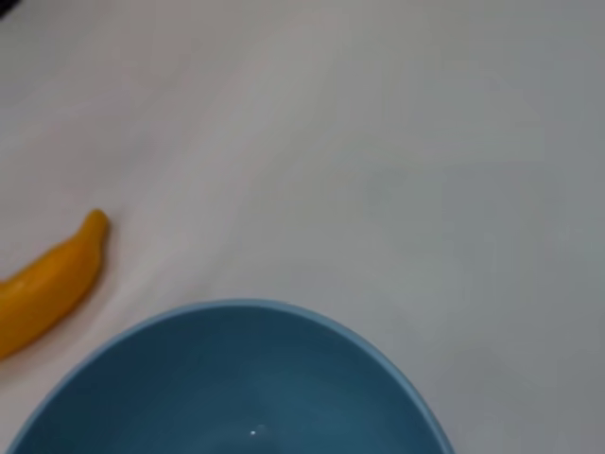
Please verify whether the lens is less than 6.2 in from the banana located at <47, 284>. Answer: no
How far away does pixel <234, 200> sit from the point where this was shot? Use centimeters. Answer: 33.8 cm
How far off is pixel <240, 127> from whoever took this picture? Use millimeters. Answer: 381 mm
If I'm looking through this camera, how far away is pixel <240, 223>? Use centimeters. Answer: 32.5 cm
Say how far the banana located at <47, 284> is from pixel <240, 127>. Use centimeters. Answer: 15.3 cm
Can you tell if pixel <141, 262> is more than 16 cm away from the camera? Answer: yes
